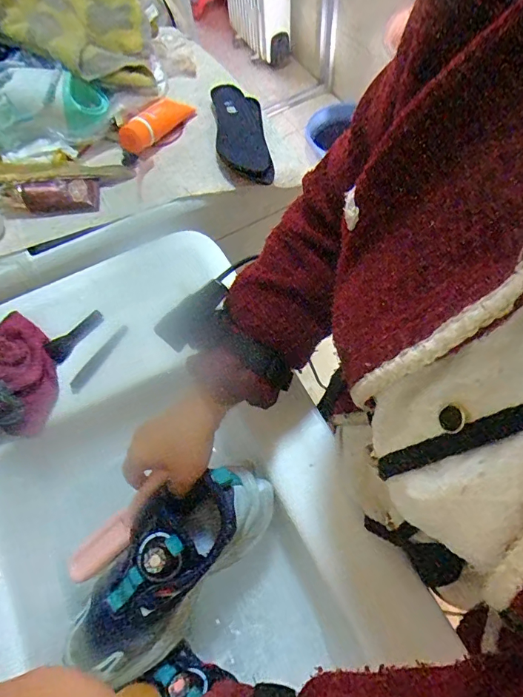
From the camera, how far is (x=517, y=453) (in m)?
0.177

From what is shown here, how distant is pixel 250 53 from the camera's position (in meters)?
2.308

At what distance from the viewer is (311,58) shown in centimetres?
211.3

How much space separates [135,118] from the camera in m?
0.609

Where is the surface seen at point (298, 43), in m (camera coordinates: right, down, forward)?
(0.185, -1.540, 2.160)

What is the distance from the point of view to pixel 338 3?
1805mm

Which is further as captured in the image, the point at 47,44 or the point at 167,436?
the point at 47,44

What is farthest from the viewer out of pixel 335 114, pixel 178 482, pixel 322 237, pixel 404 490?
pixel 335 114

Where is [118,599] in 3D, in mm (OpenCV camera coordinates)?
(-128, 225, 384)

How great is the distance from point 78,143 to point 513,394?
0.633 meters

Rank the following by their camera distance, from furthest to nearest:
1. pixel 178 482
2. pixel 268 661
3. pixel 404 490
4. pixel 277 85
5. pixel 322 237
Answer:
pixel 277 85
pixel 268 661
pixel 178 482
pixel 322 237
pixel 404 490

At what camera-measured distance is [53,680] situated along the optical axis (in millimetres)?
231

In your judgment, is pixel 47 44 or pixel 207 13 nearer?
pixel 47 44

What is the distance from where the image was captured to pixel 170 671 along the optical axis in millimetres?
400

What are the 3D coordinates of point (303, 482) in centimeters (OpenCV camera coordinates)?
(4.2, 13.5, 43.1)

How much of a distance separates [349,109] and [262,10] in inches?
26.08

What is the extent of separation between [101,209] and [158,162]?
0.371 feet

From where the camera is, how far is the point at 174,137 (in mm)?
654

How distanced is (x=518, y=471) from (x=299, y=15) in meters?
2.523

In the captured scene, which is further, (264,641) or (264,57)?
(264,57)

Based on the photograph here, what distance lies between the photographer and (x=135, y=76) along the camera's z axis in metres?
0.625

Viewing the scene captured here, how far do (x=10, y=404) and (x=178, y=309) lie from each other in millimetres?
236

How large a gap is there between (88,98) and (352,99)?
1.751 m
